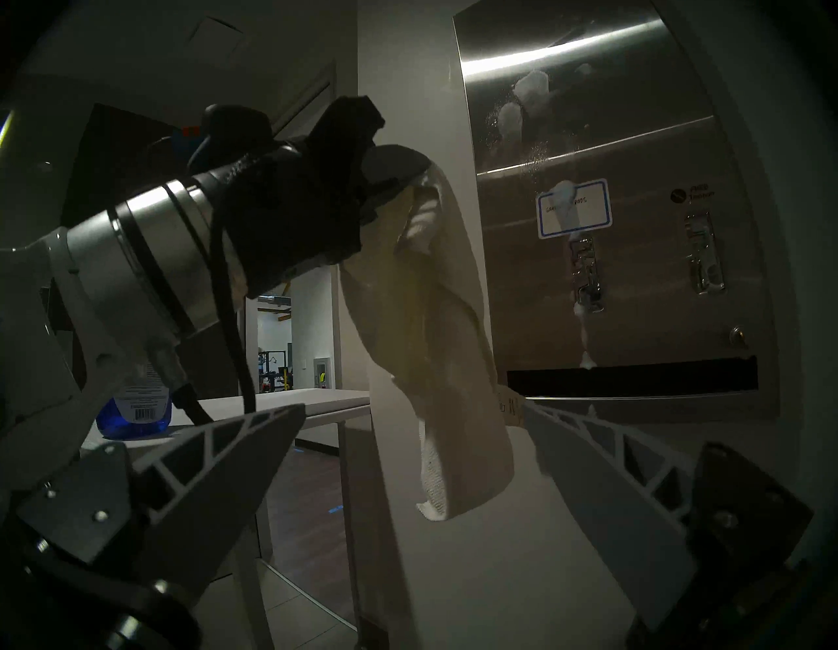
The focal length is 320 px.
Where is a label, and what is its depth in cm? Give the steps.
Location: (574, 209)
Opposite edges: (536, 212), (610, 202)
Span in pixels = sqrt((610 - 536)^2 + (212 - 202)^2) = 75 px
Physical span ≈ 8.5 cm
Distance = focal length * physical span / span in pixels = 320 * 8.5 / 75 = 36.3 cm
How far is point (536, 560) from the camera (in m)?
0.404
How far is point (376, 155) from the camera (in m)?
0.201
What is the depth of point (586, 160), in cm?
34.8
